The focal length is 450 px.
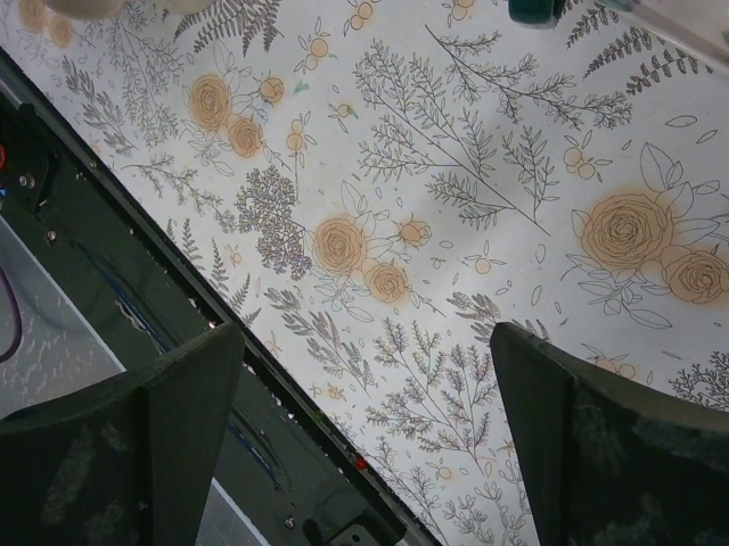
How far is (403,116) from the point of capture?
270 mm

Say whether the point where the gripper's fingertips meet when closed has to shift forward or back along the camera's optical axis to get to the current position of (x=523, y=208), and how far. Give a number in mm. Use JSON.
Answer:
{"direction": "forward", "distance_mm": 103}

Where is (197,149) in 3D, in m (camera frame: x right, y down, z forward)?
(-0.132, -0.099, 0.342)

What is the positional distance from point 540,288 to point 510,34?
14.0 centimetres

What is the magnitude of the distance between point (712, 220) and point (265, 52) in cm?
28.2

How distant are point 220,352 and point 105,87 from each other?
0.35 m

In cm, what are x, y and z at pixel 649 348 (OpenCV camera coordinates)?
(15.2, 3.8, 24.0)

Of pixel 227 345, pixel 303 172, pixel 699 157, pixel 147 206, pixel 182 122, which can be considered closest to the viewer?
pixel 227 345

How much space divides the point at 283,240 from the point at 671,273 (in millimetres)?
241

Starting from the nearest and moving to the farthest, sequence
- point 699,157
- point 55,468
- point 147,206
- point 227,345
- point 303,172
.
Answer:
point 55,468 < point 227,345 < point 699,157 < point 303,172 < point 147,206

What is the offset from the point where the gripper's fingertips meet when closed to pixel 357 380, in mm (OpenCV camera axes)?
(-7, 55, 174)

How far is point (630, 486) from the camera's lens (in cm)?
7.1

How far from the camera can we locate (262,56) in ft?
0.99

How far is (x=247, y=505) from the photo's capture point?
39.2 centimetres

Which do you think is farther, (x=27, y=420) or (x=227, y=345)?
(x=227, y=345)

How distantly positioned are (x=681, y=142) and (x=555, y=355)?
17.4 cm

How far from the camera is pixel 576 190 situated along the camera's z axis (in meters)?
0.24

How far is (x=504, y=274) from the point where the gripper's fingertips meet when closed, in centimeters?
14.3

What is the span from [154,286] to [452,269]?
266mm

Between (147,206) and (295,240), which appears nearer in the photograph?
(295,240)

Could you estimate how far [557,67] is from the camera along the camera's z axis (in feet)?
0.76

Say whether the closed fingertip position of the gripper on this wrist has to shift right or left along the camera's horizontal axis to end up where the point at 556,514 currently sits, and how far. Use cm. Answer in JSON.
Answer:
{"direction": "right", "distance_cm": 4.4}

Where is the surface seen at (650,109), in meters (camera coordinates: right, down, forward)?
(0.139, -0.083, 0.218)

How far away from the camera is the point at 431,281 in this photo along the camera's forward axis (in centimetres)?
28.4

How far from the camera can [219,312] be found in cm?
36.7

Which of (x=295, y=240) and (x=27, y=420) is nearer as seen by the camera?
(x=27, y=420)

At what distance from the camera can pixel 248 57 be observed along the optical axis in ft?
1.01
